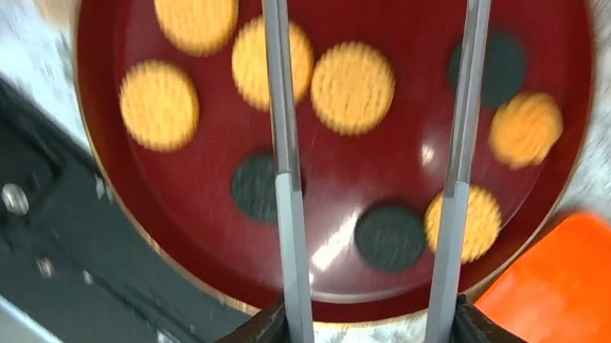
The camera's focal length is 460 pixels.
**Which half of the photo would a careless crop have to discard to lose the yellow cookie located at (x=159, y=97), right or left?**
left

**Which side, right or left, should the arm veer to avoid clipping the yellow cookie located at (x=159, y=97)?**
right

